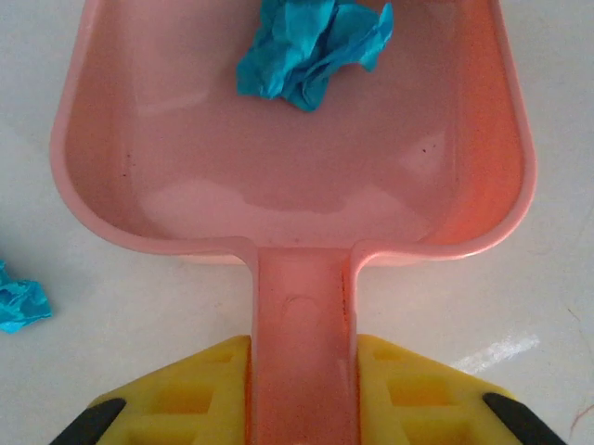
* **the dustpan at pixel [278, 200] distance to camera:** 14 cm.
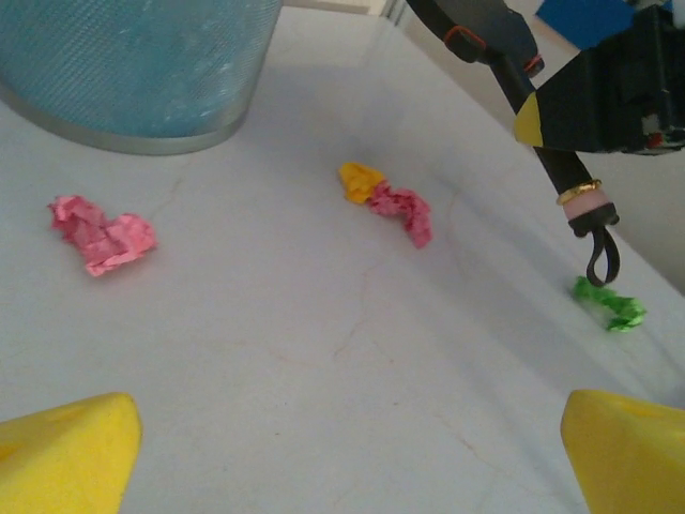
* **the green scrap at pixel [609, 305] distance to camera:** 43 cm.
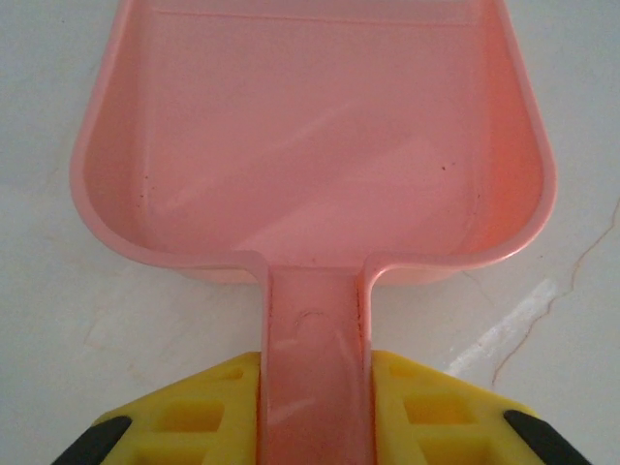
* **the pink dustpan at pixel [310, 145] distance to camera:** 14 cm.
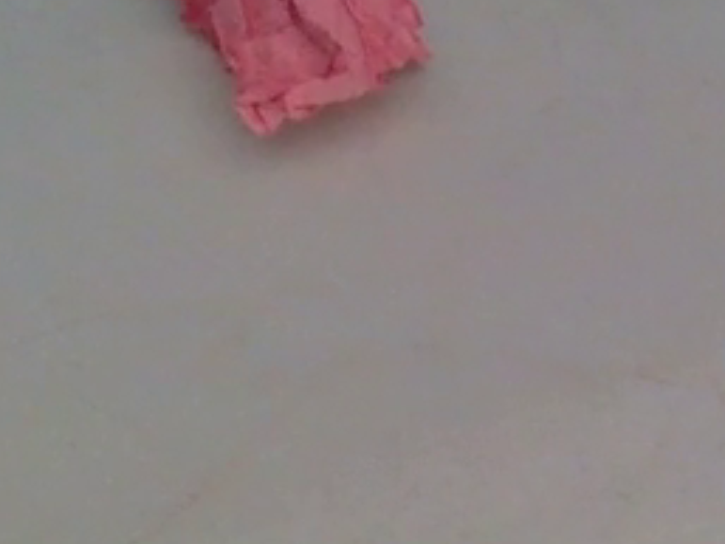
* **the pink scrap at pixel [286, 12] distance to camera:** 24 cm.
